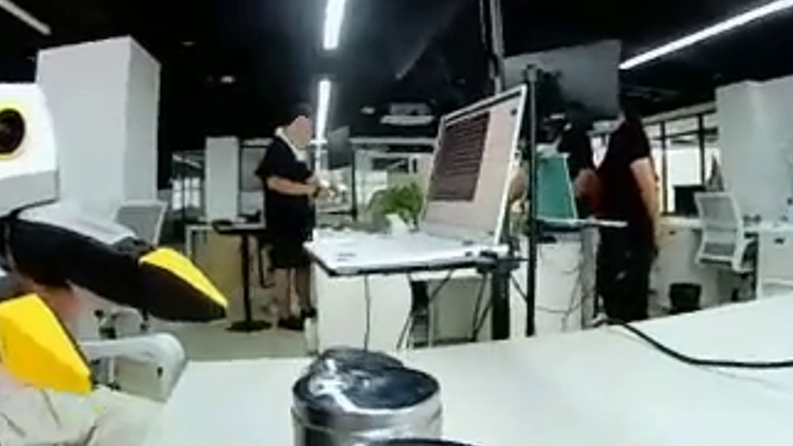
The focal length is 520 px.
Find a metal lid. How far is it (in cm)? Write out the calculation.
Location: (355, 390)
Edges: (294, 393), (437, 393)
Apparent size = 437 - 294 = 143 px
Physical size: about 5.0 cm
Distance from the camera = focal length * physical size / apparent size = 520 * 5.0 / 143 = 18.2 cm
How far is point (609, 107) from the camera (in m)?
1.906
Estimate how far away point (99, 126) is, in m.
4.242
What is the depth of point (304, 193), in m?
3.609
